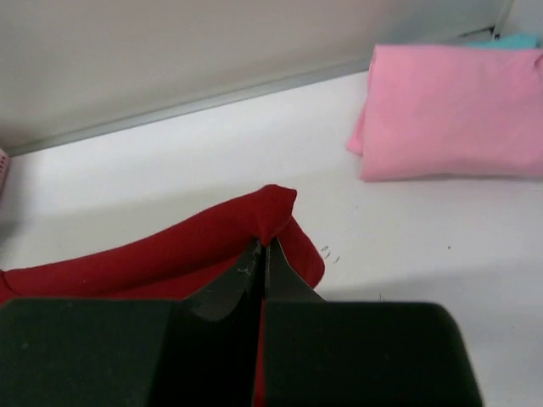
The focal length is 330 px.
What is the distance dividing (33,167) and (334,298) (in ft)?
2.157

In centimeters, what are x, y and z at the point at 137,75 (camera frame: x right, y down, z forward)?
(-24.4, -21.5, 56.8)

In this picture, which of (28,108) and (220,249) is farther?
(28,108)

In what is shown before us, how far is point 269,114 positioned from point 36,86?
41.1cm

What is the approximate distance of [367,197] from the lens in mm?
463

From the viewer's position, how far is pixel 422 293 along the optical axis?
40.1 centimetres

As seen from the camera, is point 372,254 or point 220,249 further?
point 372,254

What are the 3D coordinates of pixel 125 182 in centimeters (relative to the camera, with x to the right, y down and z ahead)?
(-27.6, -3.3, 59.3)

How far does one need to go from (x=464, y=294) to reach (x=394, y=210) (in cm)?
13.0

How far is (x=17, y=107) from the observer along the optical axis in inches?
24.39

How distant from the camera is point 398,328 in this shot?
0.032 meters

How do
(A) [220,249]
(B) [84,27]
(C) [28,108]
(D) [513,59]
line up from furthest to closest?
(C) [28,108] > (B) [84,27] > (D) [513,59] > (A) [220,249]

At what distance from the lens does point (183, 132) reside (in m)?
0.602

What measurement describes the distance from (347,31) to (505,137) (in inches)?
11.05

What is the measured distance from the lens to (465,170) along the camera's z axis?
408mm

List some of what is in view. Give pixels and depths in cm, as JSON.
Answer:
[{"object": "light pink shirt", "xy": [450, 109], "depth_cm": 41.4}]

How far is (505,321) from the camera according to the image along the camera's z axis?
0.367 meters

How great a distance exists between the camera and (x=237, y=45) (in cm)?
52.5
